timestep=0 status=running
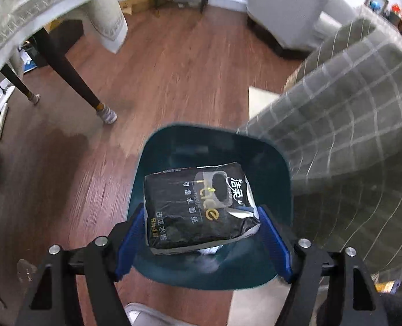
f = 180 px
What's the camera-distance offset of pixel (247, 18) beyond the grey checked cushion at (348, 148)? 800 mm
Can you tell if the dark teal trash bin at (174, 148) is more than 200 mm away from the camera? yes
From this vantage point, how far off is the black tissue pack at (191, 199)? 105 mm
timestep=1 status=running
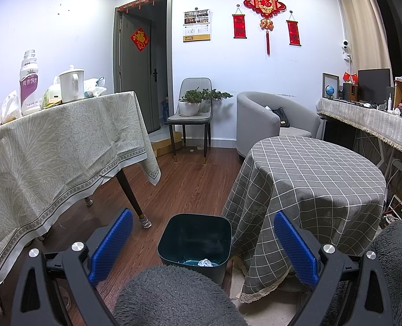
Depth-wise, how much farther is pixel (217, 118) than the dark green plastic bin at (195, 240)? 1310 mm
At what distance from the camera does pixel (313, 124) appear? 1366 mm
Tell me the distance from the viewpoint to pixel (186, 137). 2162 mm
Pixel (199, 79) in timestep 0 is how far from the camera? 672 mm
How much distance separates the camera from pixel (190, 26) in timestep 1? 1597 mm
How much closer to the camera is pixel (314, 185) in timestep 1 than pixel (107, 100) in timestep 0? 249 mm
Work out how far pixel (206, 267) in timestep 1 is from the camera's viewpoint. 419 mm
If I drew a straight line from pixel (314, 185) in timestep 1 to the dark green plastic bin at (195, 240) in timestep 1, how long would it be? 520 mm
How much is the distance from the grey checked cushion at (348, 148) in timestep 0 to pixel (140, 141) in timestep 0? 538 mm
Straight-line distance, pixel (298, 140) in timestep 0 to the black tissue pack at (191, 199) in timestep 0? 253 mm
